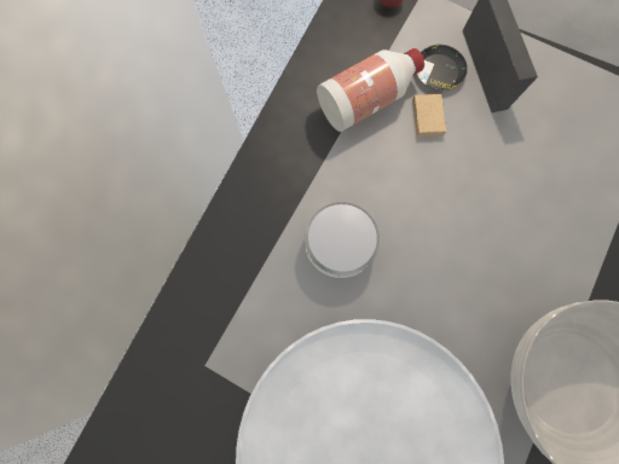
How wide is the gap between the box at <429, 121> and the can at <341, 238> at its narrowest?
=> 0.130 m
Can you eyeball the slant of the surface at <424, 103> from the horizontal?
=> 0 deg
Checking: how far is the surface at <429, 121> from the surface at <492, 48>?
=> 0.112 m
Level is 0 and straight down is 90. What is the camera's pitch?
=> 77 deg
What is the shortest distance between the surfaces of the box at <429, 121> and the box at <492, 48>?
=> 0.061 m
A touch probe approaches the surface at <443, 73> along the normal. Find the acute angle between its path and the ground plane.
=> 90 deg
